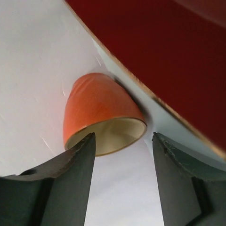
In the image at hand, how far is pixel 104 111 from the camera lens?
0.419 ft

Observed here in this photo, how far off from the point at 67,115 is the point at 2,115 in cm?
6.2

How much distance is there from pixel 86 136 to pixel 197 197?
0.303 ft

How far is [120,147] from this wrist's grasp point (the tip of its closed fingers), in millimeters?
20

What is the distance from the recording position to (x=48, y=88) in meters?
0.167

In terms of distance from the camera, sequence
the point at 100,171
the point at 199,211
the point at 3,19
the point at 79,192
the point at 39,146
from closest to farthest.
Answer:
the point at 199,211 → the point at 79,192 → the point at 3,19 → the point at 39,146 → the point at 100,171

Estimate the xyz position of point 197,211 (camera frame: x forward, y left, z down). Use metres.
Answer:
(0.058, -0.028, 0.033)

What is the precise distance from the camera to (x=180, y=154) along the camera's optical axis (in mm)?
94

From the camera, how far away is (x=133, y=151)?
8.12 inches

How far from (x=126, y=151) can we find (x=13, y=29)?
0.153 m

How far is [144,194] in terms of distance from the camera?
0.227m

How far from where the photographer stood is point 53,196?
62mm

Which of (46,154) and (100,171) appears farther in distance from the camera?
(100,171)

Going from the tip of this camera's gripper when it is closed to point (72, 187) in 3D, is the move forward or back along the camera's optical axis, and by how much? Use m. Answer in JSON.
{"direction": "back", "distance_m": 0.067}

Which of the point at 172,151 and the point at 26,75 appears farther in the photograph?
the point at 26,75

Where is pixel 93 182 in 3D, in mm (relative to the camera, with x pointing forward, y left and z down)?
(205, 22, 78)

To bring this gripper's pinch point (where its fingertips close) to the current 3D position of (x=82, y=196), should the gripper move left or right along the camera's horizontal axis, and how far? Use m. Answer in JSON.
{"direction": "left", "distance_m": 0.026}

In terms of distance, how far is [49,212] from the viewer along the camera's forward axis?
63 mm

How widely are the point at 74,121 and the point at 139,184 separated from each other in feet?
0.441

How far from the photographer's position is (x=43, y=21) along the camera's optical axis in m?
0.155

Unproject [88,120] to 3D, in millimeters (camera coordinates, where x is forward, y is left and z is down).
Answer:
(125, 16, 5)

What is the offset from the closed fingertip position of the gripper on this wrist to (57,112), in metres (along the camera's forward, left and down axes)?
(0.024, 0.061, -0.020)

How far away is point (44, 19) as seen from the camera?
0.155 meters

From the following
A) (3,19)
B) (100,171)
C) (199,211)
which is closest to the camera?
(199,211)

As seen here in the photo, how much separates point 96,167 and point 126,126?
66 mm

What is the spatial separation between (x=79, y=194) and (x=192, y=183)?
0.192 ft

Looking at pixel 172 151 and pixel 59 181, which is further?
pixel 172 151
